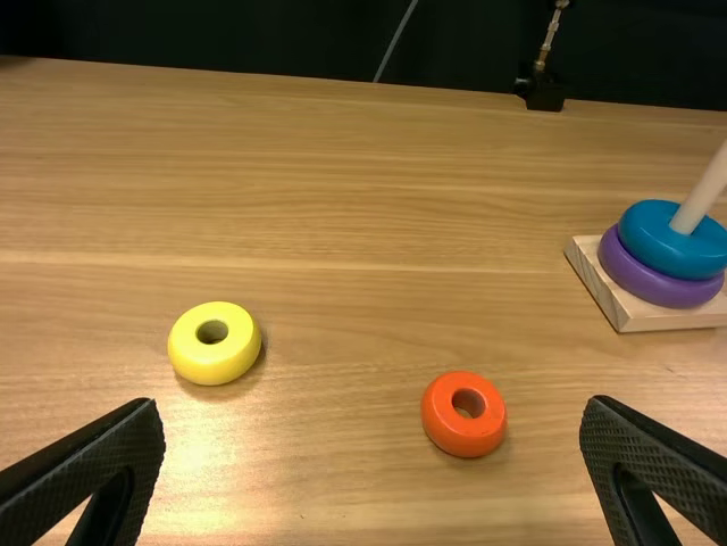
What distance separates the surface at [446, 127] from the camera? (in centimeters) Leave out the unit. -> 49.6
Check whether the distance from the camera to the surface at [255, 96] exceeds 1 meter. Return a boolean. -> False
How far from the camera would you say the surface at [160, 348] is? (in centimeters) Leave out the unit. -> 24.8
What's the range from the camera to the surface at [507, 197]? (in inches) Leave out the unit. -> 15.8
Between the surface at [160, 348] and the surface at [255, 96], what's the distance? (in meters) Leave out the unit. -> 0.354
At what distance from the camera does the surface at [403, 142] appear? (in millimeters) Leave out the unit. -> 458
